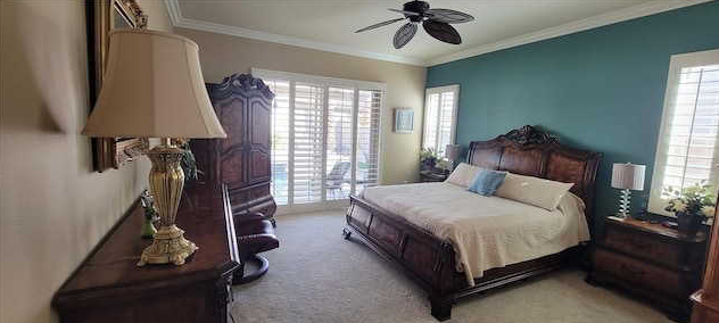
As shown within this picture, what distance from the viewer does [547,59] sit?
3.89m

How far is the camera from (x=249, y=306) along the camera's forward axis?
2.45 m

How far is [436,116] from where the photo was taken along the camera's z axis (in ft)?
18.4

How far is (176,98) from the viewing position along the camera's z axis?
3.32 feet

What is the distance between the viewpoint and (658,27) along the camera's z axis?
2.96 m

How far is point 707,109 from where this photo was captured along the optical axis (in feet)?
8.65

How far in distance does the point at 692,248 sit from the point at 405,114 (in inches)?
155

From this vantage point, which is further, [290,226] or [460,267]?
[290,226]

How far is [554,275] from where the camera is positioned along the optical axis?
3.18 m

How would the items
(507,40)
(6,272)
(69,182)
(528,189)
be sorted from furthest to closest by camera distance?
(507,40), (528,189), (69,182), (6,272)

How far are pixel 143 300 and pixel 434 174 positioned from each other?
4.67 meters

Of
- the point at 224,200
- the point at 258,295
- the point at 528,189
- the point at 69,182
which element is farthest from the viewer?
the point at 528,189

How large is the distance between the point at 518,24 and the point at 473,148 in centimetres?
174

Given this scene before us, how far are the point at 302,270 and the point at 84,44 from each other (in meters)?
2.45

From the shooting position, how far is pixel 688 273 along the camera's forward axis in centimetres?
244

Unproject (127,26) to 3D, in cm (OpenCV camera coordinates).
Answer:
(-119, -69, 164)

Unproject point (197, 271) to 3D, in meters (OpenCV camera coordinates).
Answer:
(-0.55, 0.37, 1.08)

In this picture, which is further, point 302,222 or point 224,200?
point 302,222

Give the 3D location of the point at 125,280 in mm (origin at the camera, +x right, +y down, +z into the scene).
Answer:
(-738, 376, 1012)

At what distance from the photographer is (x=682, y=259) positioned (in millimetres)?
2478

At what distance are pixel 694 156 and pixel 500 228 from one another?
177 cm

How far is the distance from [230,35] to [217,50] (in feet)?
0.85

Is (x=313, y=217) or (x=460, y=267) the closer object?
(x=460, y=267)
